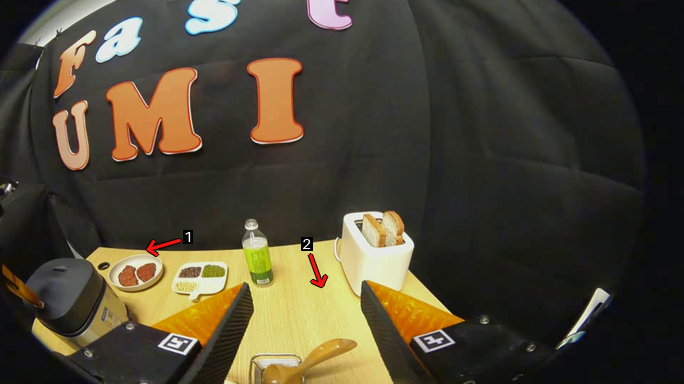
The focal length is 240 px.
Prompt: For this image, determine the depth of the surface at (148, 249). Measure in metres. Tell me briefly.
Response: 0.614 meters or so.

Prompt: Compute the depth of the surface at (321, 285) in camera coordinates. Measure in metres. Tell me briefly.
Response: Approximately 0.533 meters.

